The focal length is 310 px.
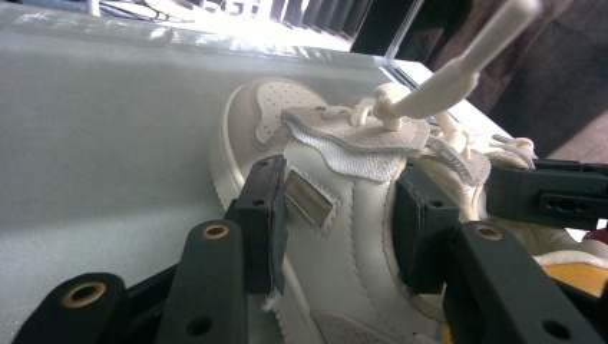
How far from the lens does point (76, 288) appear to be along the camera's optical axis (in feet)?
0.18

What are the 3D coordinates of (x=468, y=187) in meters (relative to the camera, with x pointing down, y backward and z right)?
(0.005, -0.104, 0.055)

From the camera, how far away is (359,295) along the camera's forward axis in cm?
8.9

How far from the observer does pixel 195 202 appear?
159mm

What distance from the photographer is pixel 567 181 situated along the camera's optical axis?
0.368 ft

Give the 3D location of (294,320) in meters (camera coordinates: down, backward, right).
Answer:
(0.049, -0.102, -0.003)

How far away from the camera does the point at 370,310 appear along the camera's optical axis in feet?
0.29

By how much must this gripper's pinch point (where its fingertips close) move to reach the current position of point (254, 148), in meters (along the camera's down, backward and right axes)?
(-0.017, -0.011, -0.029)

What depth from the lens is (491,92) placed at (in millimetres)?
1187

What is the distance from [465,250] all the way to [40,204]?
16.0cm

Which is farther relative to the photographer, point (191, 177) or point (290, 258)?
point (191, 177)

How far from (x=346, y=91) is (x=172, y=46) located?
0.536 ft

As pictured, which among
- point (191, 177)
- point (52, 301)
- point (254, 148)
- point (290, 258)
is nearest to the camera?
point (52, 301)

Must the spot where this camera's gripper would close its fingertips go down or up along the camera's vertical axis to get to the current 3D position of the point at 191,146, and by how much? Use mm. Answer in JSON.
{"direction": "up", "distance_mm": 23}

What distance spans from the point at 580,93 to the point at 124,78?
1.27 m

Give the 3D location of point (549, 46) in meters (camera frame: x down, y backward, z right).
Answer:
(-0.421, -1.031, 0.821)

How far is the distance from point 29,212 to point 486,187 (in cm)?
19.3

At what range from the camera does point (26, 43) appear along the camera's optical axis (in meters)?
0.20

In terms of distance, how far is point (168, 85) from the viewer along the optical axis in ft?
0.73

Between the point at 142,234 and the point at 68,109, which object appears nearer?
the point at 142,234

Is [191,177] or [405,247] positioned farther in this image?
[191,177]

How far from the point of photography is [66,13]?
23.5cm

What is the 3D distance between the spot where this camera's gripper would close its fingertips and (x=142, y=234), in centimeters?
8.7

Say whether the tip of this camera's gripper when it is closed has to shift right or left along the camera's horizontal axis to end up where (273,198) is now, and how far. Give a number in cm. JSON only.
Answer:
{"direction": "left", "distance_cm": 1.8}

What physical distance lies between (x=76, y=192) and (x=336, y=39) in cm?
247.3

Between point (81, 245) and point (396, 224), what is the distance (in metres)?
0.12

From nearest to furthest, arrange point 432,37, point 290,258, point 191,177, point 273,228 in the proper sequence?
point 273,228 < point 290,258 < point 191,177 < point 432,37
